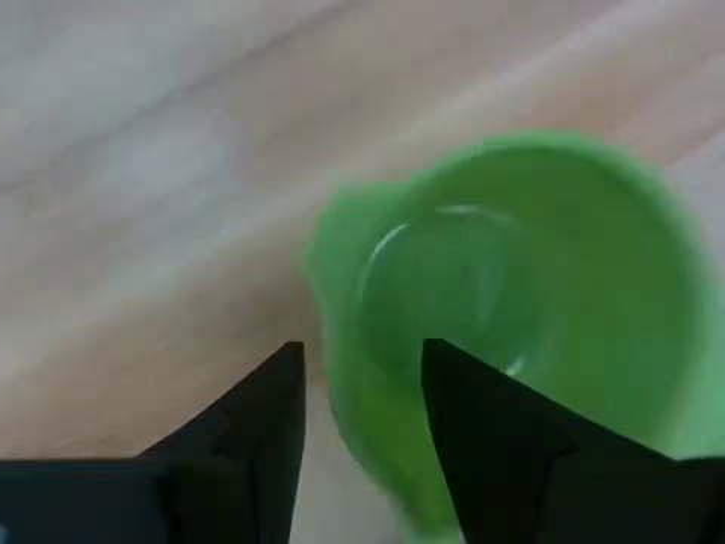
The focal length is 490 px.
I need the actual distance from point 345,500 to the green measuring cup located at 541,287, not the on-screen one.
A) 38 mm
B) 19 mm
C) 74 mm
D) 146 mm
C
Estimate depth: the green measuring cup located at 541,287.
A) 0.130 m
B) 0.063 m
A
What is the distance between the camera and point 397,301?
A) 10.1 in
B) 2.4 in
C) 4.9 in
C
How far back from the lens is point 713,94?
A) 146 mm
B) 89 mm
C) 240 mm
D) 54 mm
A
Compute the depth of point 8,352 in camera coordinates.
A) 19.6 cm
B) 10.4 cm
B
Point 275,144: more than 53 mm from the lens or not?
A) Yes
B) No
A
